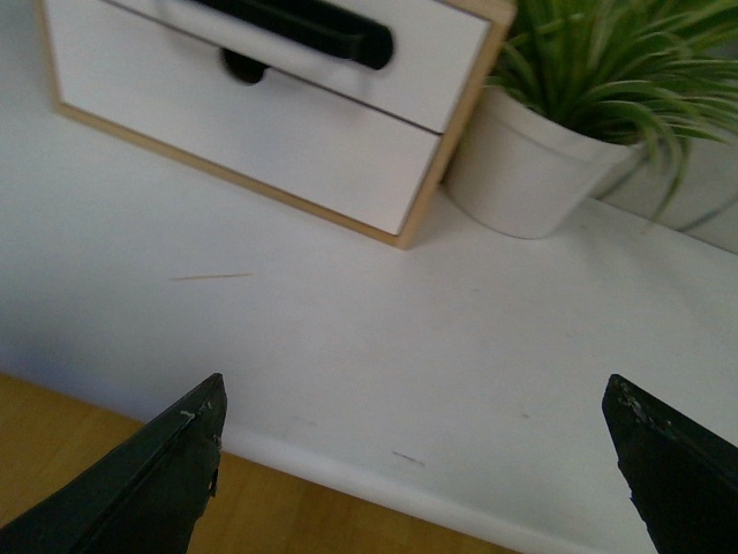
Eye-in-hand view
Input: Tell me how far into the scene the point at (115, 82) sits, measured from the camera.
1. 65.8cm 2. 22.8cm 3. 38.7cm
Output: 3. 38.7cm
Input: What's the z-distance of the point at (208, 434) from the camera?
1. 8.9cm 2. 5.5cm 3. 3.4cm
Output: 1. 8.9cm
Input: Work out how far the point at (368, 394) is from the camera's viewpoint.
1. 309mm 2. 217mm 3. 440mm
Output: 1. 309mm
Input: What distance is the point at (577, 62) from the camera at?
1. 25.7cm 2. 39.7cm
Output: 2. 39.7cm
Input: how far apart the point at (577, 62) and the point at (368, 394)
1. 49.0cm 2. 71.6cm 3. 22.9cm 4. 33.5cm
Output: 4. 33.5cm
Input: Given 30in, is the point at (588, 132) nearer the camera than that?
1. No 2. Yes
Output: 2. Yes
